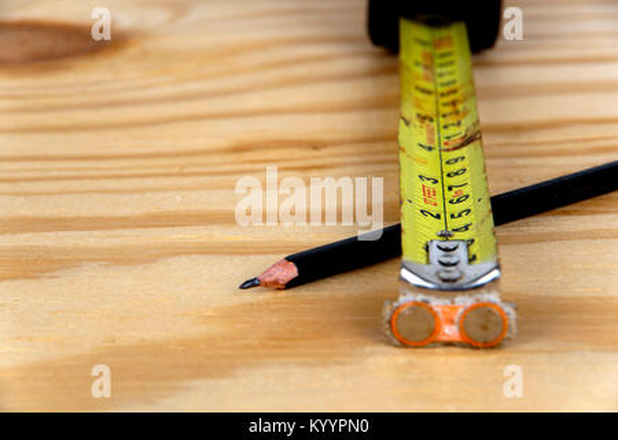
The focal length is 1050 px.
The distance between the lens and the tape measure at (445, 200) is twenty-seven centimetres.
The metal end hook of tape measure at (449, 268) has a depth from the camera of twenty-five centimetres.
